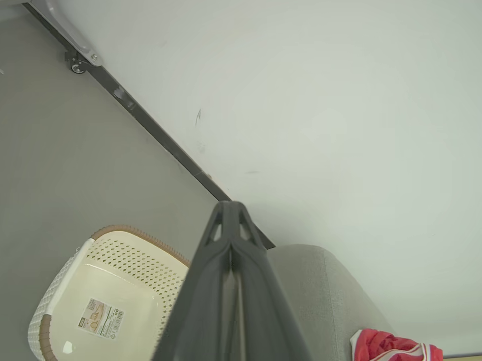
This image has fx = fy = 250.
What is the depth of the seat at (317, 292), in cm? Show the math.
Actual size ≈ 29.6 cm
Opposite edges: (285, 245), (349, 340)
Size in pixels = √((349 − 285)² + (340 − 245)²) = 115 px
Depth = focal length × actual size / size in pixels = 250 × 29.6 / 115 = 64.3 cm
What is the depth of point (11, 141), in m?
0.490
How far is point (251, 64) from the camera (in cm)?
66.6
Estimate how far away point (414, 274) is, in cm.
111.4
